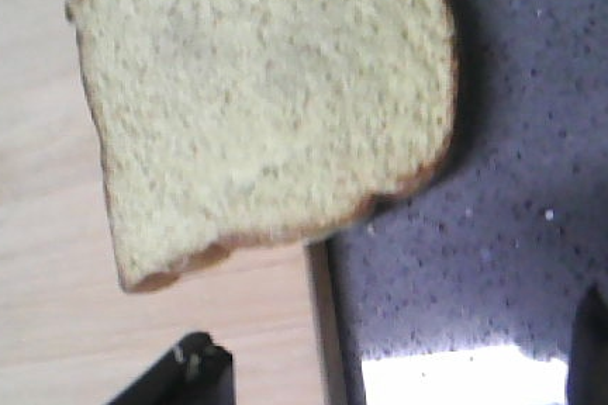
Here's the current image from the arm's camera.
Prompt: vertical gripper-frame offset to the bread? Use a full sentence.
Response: Seen from the wrist camera, the bread sits off the gripper axis vertically, at 24 mm up.

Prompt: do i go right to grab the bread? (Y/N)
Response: N

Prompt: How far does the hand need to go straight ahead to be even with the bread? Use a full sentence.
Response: The gripper's remaining advance to be level with the bread is 147 mm.

